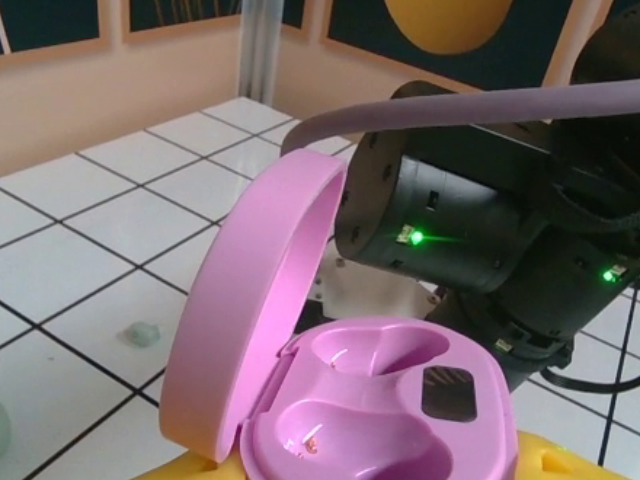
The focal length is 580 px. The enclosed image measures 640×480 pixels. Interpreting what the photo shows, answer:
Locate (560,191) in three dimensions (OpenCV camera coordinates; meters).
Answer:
(0.084, -0.017, 0.197)

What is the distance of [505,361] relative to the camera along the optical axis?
251 millimetres

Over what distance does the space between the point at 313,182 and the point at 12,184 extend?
591mm

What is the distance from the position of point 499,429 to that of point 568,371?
447 millimetres

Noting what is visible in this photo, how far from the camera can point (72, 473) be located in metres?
0.342

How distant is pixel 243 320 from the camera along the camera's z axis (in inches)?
2.60

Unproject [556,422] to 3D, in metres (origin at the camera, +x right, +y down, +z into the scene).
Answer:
(0.183, 0.142, 0.427)

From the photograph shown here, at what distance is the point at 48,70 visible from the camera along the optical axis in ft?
2.006

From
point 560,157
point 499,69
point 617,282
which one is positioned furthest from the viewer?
point 499,69

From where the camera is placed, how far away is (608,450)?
1.352 ft

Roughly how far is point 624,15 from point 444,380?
19.4cm

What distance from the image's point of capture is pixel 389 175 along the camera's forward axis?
0.203 metres

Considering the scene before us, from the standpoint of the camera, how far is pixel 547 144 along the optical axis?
0.667 feet

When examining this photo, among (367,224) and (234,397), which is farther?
(367,224)

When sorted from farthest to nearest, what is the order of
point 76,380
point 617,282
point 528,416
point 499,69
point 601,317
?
1. point 499,69
2. point 601,317
3. point 528,416
4. point 76,380
5. point 617,282

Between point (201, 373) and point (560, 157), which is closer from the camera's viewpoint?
point (201, 373)

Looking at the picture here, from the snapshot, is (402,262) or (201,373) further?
(402,262)

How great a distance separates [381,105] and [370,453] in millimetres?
116

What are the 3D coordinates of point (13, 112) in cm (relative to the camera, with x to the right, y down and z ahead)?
(-30.3, -12.6, 59.5)

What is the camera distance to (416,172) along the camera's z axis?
0.194 m

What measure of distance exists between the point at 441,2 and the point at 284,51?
0.254 metres

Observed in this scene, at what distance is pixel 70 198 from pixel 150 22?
25.3 cm

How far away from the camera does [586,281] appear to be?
21.7cm
